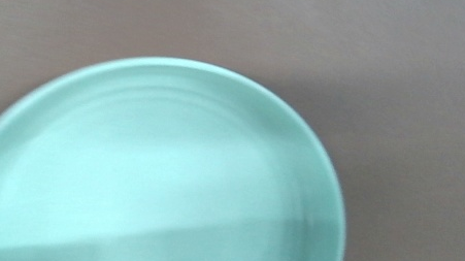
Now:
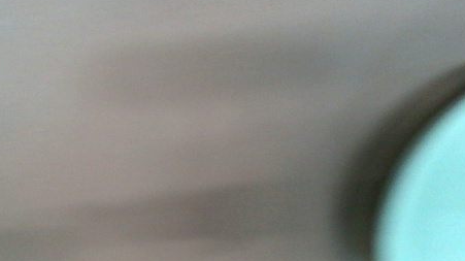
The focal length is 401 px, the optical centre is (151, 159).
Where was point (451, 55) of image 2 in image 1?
[31, 68]
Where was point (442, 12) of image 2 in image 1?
[10, 18]
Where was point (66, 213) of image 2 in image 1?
out of view
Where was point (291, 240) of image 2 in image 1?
out of view
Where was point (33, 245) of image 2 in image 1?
out of view
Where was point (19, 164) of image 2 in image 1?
out of view
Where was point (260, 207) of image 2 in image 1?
out of view
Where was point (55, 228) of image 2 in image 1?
out of view
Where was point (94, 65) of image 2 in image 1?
out of view
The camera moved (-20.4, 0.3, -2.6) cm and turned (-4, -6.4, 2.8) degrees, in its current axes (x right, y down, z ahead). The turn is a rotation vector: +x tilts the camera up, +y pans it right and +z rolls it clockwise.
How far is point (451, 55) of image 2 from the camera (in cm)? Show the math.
Match in image 1: (31, 68)
Lens distortion: small
Corrected for the turn = (31, 68) rotated by (4, 6.4, -2.8) degrees = (72, 46)
Shift in x = 72 - 451 = -379 px
Pixels from centre = 72 - 151 = -79 px
Depth = (focal length * move right - pixels from centre * move ahead) / shift = (401 * (-20.4) - (-79) * (-2.6)) / (-379) = (-8180.4 - 205.4) / (-379) = -8385.8 / (-379) = 22.1 cm
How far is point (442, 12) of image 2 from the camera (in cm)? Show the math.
Match in image 1: (10, 18)
Lens distortion: too large to triangulate
Estimated depth: about 21.1 cm
